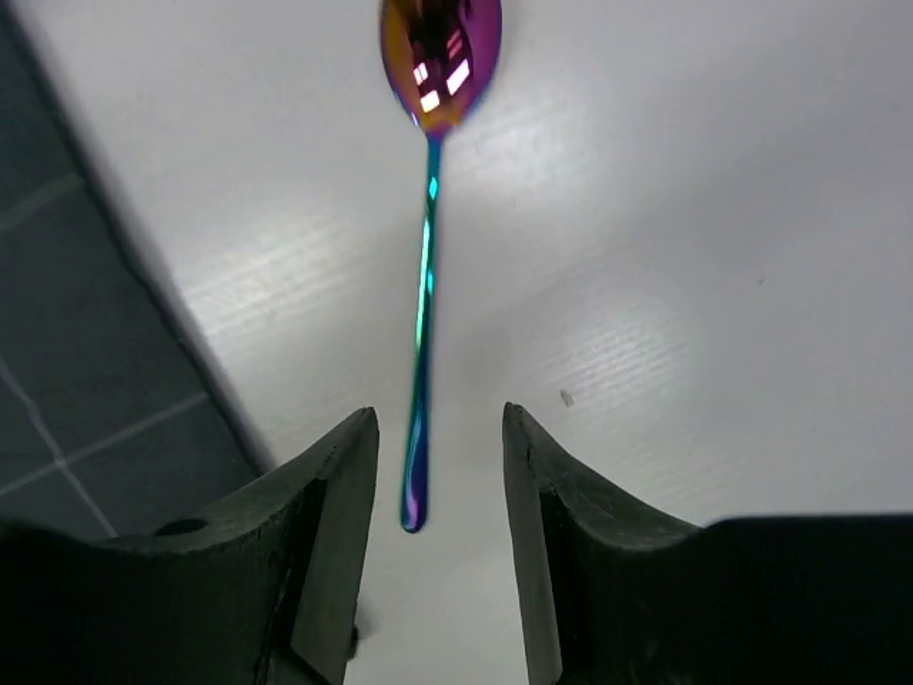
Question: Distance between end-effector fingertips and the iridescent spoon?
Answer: 4.6 inches.

